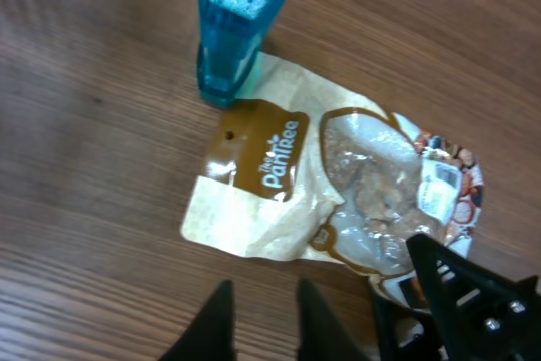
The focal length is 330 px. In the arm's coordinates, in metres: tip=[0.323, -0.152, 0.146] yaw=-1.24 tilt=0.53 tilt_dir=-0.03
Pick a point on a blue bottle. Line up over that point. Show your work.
Blue bottle: at (237, 20)
Spot straight below the gripper: (225, 233)
Offset right in the image ≈ -0.005 m, after correcting for the viewing angle (in raw pixels, the point is right of the landing spot)
Offset up in the image ≈ 0.100 m
Image right, in the arm's axes = (cos(yaw), sin(yaw)) = (cos(-1.24), sin(-1.24)) = (0.325, -0.946)
Image up, in the arm's axes = (-sin(yaw), cos(yaw)) = (0.946, 0.325)
Move = offset right * image right + offset up * image up = -0.005 * (0.325, -0.946) + 0.100 * (0.946, 0.325) = (0.093, 0.037) m
New position = tip + move = (0.323, -0.152) + (0.093, 0.037) = (0.416, -0.115) m
Length of the move = sqrt(0.093^2 + 0.037^2) = 0.100 m
Lined up to begin with (within 0.02 m)? 0.100 >= 0.02, so no
